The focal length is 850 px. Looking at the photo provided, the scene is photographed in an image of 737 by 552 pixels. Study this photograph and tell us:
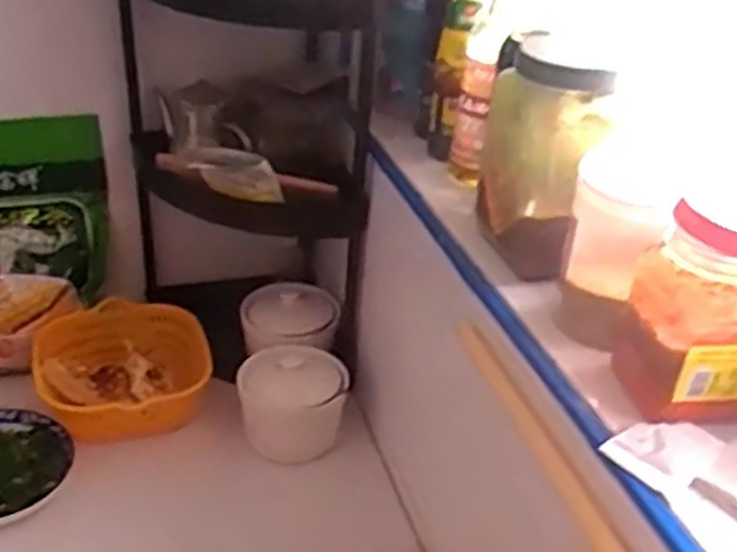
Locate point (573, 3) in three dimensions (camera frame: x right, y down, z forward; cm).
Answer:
(17.3, -22.9, 77.1)

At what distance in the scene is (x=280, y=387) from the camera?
0.99 meters

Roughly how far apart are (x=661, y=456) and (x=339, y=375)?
51.1 centimetres

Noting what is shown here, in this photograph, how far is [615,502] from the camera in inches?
20.20

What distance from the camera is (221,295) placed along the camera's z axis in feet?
4.08

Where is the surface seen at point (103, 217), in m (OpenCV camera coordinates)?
(-0.358, -0.077, 1.153)

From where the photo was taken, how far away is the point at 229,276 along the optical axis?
4.022 feet

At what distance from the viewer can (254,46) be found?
1.01 m

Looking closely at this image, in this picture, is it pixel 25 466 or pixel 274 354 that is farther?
pixel 274 354

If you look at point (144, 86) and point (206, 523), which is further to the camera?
point (144, 86)

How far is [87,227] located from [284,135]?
0.979ft

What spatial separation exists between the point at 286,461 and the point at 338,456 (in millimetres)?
62

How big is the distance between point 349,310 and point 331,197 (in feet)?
0.55

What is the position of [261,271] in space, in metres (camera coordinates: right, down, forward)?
(-0.155, -0.004, 1.230)

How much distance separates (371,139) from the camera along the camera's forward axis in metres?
0.93

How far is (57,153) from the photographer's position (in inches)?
43.60

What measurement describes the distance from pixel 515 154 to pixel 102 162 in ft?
2.11

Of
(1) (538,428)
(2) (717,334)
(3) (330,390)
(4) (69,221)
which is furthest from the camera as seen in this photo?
(4) (69,221)

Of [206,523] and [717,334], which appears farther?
[206,523]

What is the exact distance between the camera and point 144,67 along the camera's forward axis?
3.355ft

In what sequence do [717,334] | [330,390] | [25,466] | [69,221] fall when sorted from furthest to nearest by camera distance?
1. [69,221]
2. [330,390]
3. [25,466]
4. [717,334]

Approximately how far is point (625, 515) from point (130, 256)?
846 mm

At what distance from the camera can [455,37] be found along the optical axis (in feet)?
2.84
